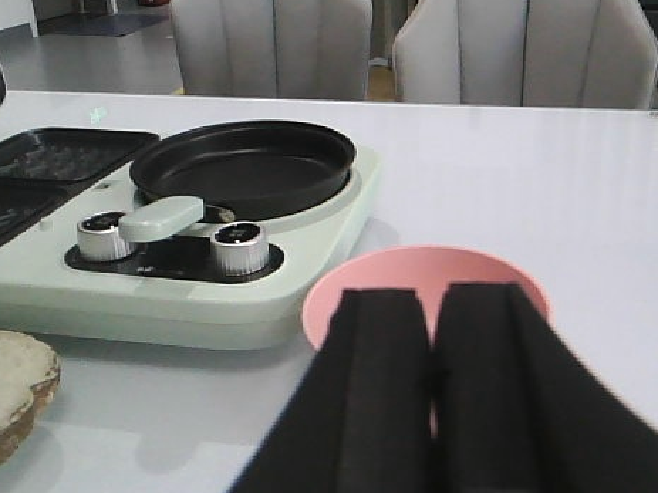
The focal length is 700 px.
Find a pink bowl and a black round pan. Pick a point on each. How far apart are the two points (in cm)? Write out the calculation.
Pink bowl: pixel (421, 269), depth ≈ 42.8 cm
Black round pan: pixel (259, 169), depth ≈ 56.4 cm
Offset across the image ≈ 14.1 cm
Depth offset = 56.4 - 42.8 = 13.6 cm
Distance = √(offset across the image² + depth offset²) = √(14.1² + 13.6²) = 19.6 cm
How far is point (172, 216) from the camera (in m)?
0.394
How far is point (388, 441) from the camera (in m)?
0.078
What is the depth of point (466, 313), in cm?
10.5
